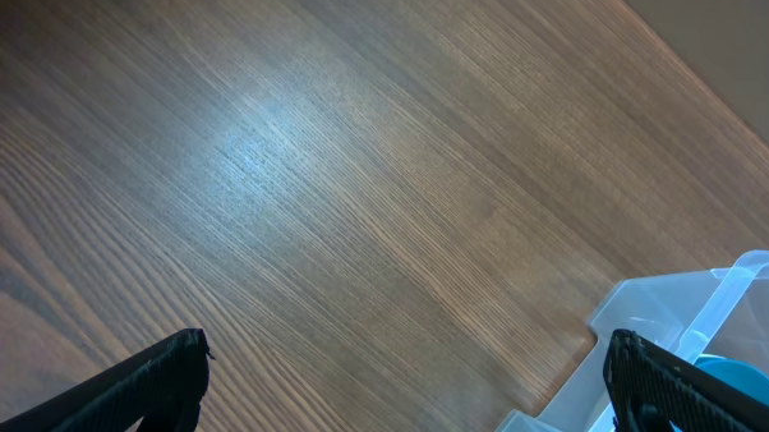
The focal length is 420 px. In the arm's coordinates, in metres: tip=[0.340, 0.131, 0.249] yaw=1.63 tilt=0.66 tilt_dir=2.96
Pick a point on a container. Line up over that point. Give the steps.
Container: pixel (717, 324)
Where the gripper would land: (350, 298)
Error right in the picture ≈ 0.218 m
Error up in the picture ≈ -0.010 m
Picture right, in the arm's axes = (cos(yaw), sin(yaw)) = (cos(1.63), sin(1.63)) = (-0.059, 0.998)
Picture up, in the arm's axes = (-sin(yaw), cos(yaw)) = (-0.998, -0.059)
Move = error right × picture right + error up × picture up = 0.218 × (-0.059, 0.998) + (-0.010) × (-0.998, -0.059) = (-0.003, 0.218) m
Target = tip + move = (0.340, 0.131) + (-0.003, 0.218) = (0.337, 0.349) m
Distance to move = √((-0.003)² + 0.218²) = 0.218 m
Lined up to begin with (within 0.02 m)? 0.218 ≥ 0.02, so no
